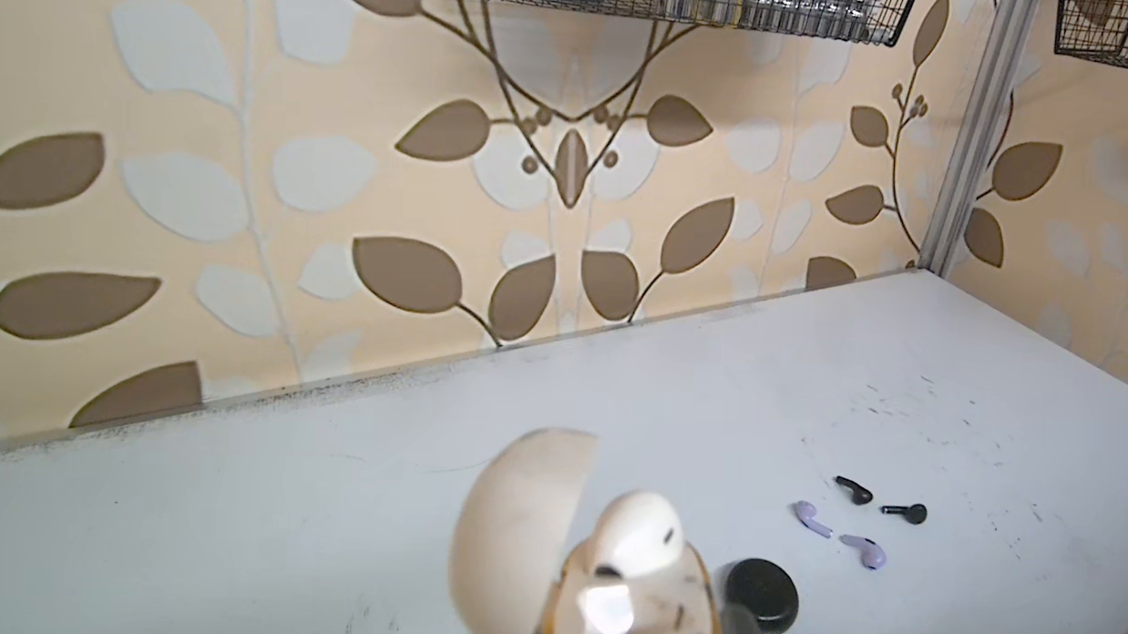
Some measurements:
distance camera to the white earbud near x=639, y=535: 8 cm.
